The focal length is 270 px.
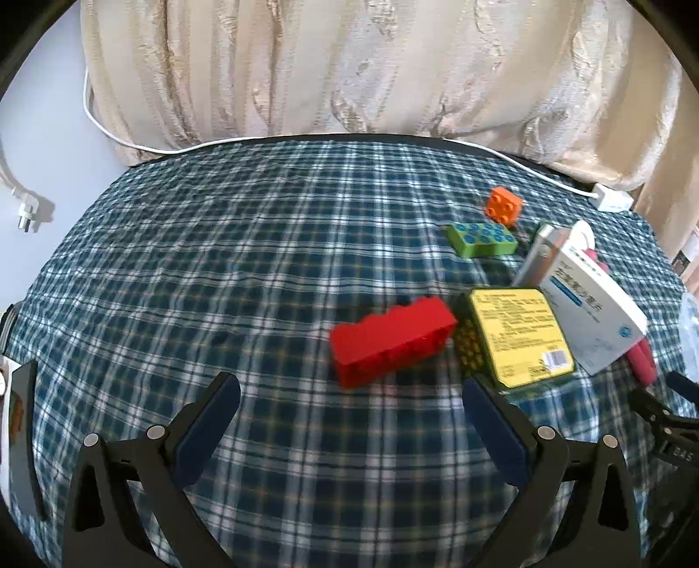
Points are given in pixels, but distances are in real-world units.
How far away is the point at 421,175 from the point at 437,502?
32.3cm

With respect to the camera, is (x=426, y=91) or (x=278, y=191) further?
(x=426, y=91)

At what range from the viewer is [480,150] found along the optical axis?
382mm

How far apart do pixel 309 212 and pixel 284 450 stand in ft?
0.669

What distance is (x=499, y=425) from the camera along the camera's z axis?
7.1cm

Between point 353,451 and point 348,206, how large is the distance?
0.211 meters

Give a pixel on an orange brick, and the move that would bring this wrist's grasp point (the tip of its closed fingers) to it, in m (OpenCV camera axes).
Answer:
[504,206], offset (0.157, -0.126, 0.100)

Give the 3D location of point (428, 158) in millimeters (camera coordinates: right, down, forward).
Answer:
(114, -200, 343)

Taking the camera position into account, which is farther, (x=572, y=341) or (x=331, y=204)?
(x=331, y=204)

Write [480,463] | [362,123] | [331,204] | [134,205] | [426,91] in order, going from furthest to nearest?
[362,123] → [426,91] → [134,205] → [331,204] → [480,463]

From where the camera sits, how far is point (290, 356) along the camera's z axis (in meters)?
0.153

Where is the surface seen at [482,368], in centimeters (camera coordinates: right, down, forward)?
(7.0, 3.8, 12.7)

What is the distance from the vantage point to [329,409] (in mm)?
135

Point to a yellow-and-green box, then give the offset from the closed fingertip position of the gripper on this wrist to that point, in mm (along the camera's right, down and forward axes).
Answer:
(520, 336), offset (94, -12, -5)

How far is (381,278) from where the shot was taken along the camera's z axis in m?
0.193

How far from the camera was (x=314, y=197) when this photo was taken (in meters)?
0.264

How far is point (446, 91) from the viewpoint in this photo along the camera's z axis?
1.027 ft

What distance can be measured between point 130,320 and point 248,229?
135 millimetres

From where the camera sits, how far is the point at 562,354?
118 millimetres

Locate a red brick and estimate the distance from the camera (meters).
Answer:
[391, 338], 0.128 meters

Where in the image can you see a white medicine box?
(585,306)
